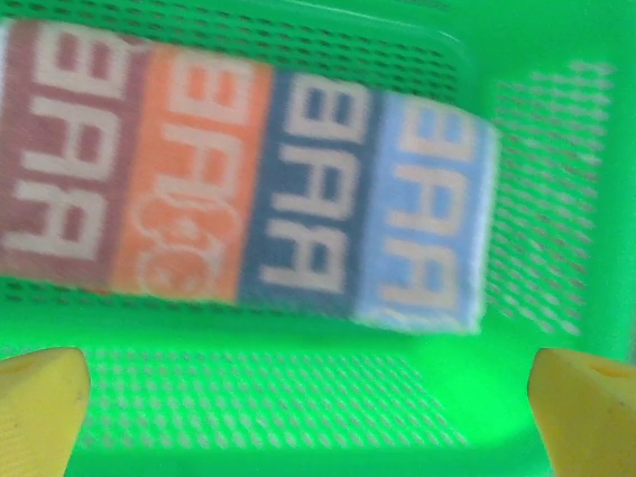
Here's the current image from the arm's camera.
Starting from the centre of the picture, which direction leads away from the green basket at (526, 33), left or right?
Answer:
Left
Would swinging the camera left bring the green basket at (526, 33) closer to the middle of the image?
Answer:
No
